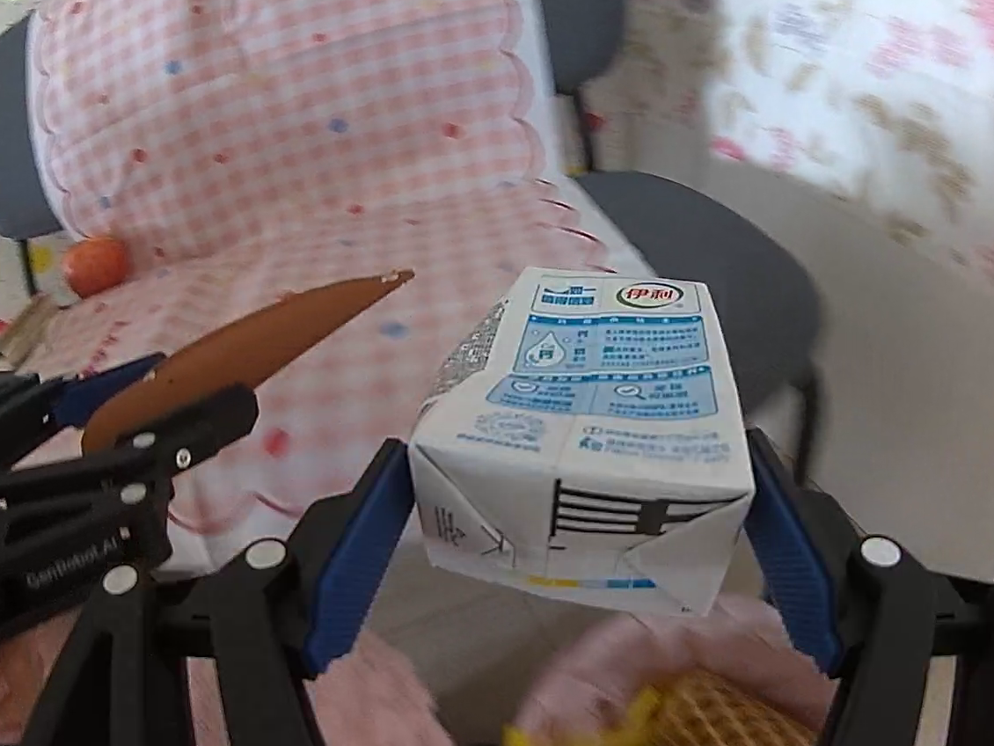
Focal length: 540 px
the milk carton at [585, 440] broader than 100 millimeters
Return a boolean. False
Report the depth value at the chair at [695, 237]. 392 millimeters
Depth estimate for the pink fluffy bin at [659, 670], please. 374 millimeters
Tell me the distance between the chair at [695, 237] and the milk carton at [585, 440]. 311 millimeters
